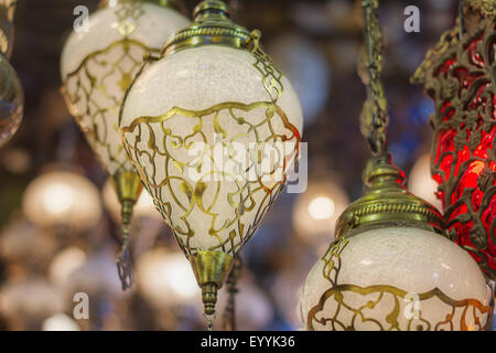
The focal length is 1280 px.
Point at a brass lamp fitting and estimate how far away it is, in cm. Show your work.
Pixel: (211, 275)
Opposite edges: (208, 314), (212, 250)
Size in pixels = √((212 - 208)² + (314 - 250)²) = 64 px
Actual size ≈ 5.7 cm
Distance = focal length × actual size / size in pixels = 1280 × 5.7 / 64 = 114.0 cm
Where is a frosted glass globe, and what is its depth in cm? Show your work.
Pixel: (213, 142)
Opposite edges: (206, 45), (219, 248)
Size in pixels = √((219 - 206)² + (248 - 45)²) = 203 px
Actual size ≈ 17.9 cm
Distance = focal length × actual size / size in pixels = 1280 × 17.9 / 203 = 112.9 cm
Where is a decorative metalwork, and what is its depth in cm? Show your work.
Pixel: (196, 191)
Opposite edges: (163, 215), (282, 89)
Size in pixels = √((282 - 163)² + (215 - 89)²) = 173 px
Actual size ≈ 15.3 cm
Distance = focal length × actual size / size in pixels = 1280 × 15.3 / 173 = 113.2 cm
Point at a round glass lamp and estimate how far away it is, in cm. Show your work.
Pixel: (394, 268)
Opposite edges: (327, 250), (488, 292)
Size in pixels = √((488 - 327)² + (292 - 250)²) = 166 px
Actual size ≈ 14.3 cm
Distance = focal length × actual size / size in pixels = 1280 × 14.3 / 166 = 110.3 cm
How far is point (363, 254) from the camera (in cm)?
111.0
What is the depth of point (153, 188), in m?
1.156
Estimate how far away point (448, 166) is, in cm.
129.6
